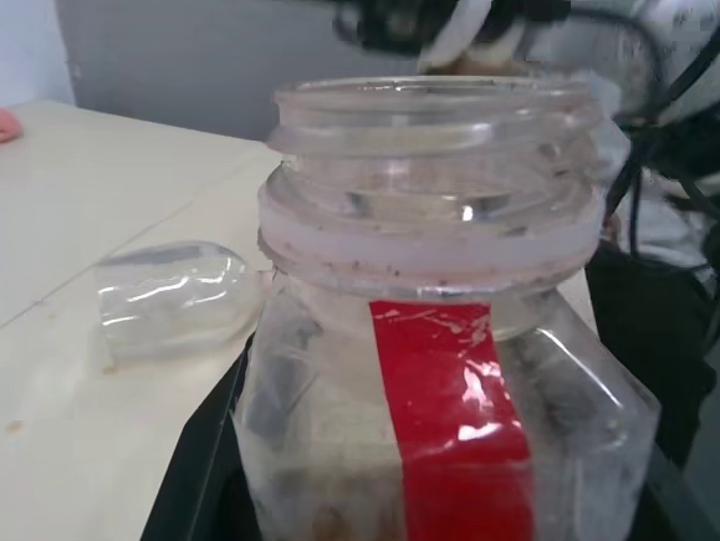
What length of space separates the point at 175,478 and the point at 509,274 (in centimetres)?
4.9

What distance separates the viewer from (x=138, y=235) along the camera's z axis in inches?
16.78

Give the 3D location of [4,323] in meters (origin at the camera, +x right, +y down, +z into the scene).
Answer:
(-0.232, 0.035, 0.312)

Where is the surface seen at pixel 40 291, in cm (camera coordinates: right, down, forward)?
(-22.9, 1.5, 34.4)

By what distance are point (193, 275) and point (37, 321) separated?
0.117 m

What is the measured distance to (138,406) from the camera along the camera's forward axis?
26.6 cm

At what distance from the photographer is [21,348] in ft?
0.964

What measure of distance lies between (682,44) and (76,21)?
800mm

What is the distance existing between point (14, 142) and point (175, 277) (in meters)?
0.460

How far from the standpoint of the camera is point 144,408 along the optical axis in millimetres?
265

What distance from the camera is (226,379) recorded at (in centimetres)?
7.3

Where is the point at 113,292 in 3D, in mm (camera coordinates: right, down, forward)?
(-145, 13, 286)

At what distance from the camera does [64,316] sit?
32.2 centimetres

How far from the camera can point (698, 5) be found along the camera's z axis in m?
0.228

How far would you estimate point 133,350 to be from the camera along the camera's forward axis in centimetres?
29.3

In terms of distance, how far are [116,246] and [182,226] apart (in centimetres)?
6.2

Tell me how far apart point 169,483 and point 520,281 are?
51mm

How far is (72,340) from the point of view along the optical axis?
305 millimetres
